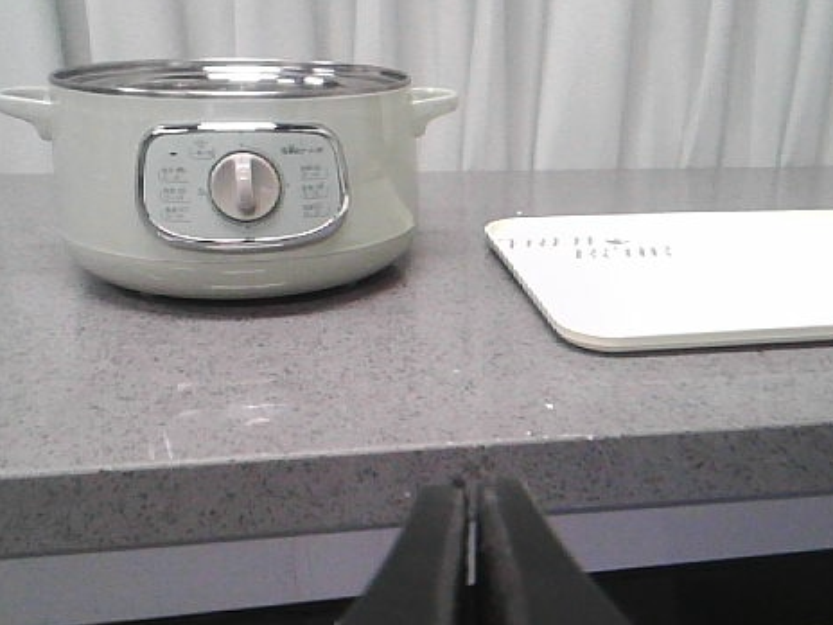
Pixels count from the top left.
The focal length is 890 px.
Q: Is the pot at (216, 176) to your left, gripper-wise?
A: Yes.
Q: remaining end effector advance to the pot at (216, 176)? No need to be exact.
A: 16 inches.
